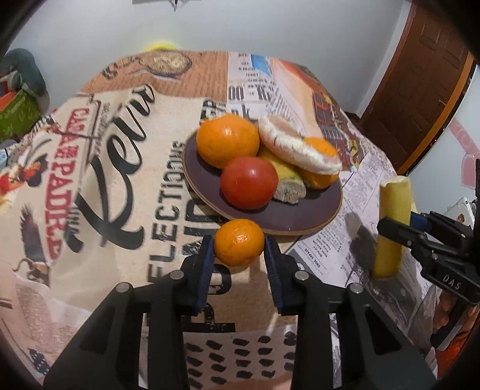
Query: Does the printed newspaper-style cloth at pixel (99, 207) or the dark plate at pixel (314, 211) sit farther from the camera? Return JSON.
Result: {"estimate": "dark plate"}
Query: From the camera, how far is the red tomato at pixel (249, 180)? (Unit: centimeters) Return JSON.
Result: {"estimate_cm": 14.5}
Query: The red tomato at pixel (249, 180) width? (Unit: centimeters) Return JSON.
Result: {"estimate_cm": 4.6}
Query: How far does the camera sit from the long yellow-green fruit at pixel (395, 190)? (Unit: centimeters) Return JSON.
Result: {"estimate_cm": 12.0}
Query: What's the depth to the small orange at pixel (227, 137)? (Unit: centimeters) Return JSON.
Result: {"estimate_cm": 16.5}
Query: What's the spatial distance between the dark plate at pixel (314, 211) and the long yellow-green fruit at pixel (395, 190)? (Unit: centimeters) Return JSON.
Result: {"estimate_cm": 9.0}
